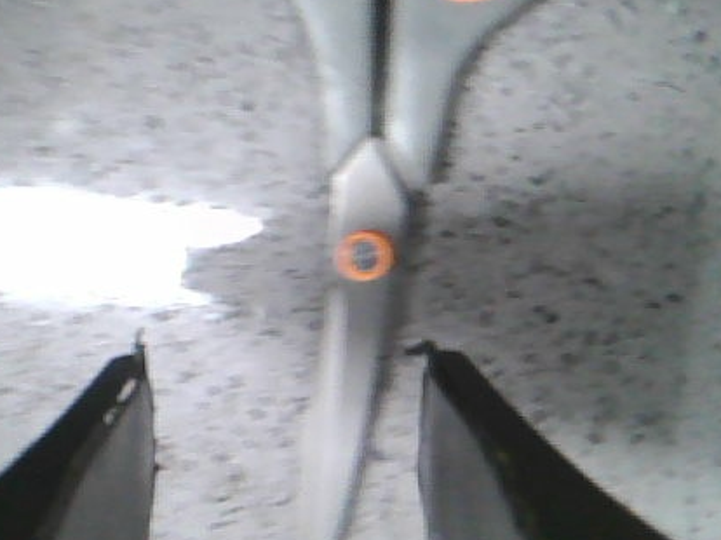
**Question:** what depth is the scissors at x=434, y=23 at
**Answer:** 0.172 m

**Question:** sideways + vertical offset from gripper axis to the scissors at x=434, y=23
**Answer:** 0.030 m right / 0.041 m up

